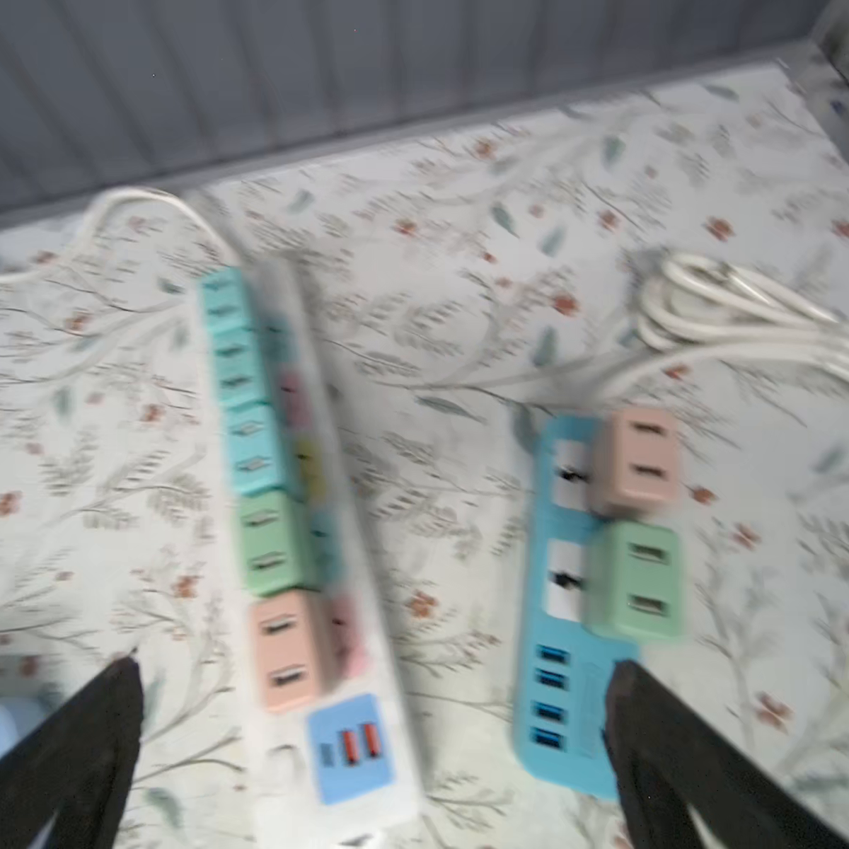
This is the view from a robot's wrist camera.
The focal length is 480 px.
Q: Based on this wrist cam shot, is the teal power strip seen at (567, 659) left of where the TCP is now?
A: no
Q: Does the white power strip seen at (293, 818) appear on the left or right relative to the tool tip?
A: left
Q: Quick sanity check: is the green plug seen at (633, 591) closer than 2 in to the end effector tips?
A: no
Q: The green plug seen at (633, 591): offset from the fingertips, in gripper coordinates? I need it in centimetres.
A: 10.1 cm to the right, 5.1 cm down, 7.1 cm forward
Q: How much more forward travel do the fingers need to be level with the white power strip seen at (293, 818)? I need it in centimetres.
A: approx. 5.1 cm
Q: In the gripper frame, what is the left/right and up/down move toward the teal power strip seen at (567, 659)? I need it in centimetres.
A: 8.9 cm to the right, 10.3 cm down
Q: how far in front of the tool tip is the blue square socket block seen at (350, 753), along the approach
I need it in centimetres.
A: approx. 6.6 cm
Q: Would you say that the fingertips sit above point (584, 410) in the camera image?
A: no
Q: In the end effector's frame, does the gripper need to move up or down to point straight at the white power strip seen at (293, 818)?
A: down
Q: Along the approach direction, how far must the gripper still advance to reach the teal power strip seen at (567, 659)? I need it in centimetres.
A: approx. 8.4 cm
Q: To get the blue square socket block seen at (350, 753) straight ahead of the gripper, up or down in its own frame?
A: down
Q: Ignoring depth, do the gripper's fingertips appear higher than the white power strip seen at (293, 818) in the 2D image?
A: yes
